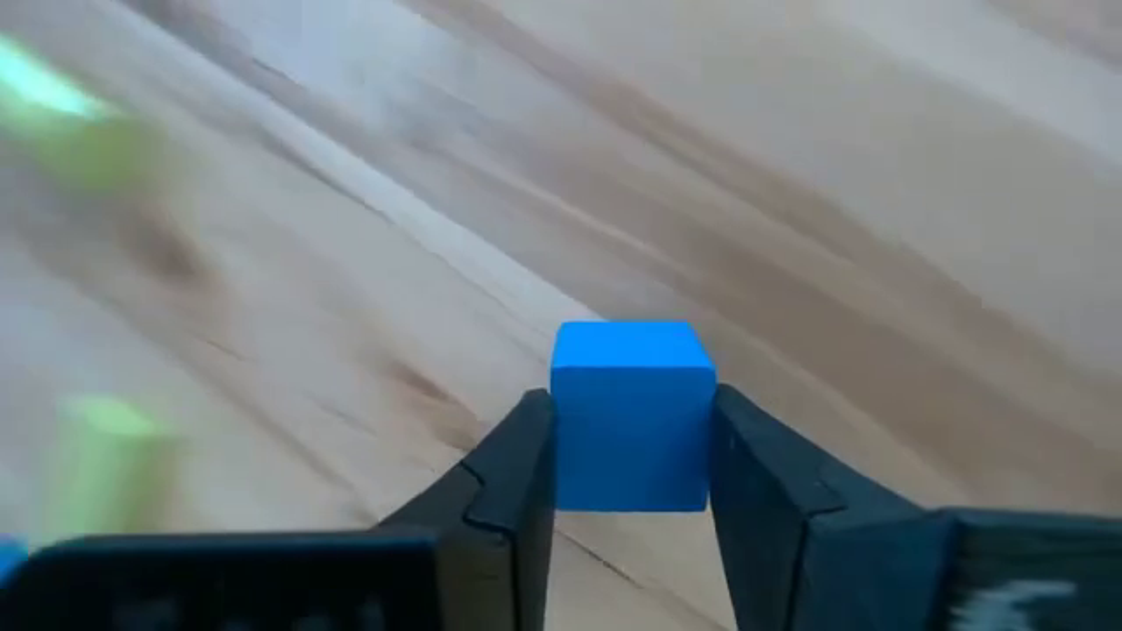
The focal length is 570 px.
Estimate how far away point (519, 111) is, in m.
0.155
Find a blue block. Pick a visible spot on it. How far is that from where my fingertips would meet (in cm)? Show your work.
Where the fingertips would meet: pixel (628, 412), depth ≈ 10.9 cm
Blue block: pixel (633, 375), depth ≈ 10.3 cm
Ahead = object depth − fingertip depth = 10.3 − 10.9 = -0.6 cm
Right of the fingertips ≈ 0.0 cm
Down from the fingertips ≈ -0.8 cm
Straight-line distance = √(ahead² + right² + down²) = √((-0.6)² + 0.0² + (-0.8)²) = 1.0 cm
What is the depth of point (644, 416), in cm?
10.4
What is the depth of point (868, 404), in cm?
13.6
